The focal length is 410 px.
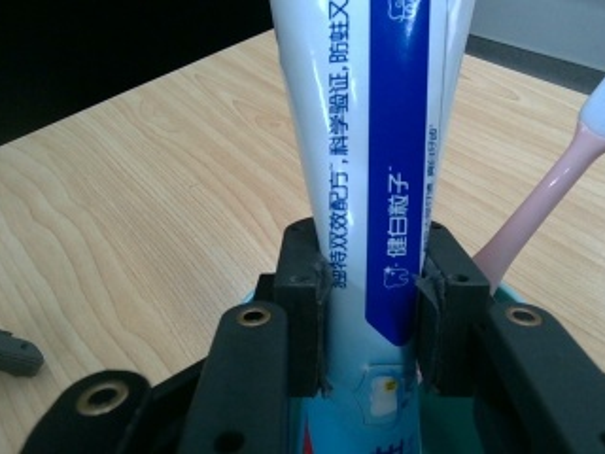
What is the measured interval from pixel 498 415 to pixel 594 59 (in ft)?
5.31

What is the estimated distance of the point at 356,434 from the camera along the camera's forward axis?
81mm

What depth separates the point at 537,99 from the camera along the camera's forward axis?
1.075 feet

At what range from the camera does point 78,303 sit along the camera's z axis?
0.25 meters

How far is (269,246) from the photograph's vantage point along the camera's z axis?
258mm

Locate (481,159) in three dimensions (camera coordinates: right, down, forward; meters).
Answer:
(0.129, -0.048, 0.288)

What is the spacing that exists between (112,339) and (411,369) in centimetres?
19.5

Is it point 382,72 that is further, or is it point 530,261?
point 530,261

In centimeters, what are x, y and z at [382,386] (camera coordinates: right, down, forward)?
(1.6, 3.1, 8.0)

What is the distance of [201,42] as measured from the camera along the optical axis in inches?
24.45

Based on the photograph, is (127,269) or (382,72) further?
(127,269)

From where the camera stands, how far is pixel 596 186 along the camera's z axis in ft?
0.84

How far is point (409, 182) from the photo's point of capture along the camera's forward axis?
0.07 m

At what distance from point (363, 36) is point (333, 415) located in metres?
0.07

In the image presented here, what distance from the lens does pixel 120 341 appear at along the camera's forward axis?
22.7 cm

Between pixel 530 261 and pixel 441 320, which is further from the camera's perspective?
pixel 530 261

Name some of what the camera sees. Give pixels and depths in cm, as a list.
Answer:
- toothpaste tube [371, 142]: 7.1 cm
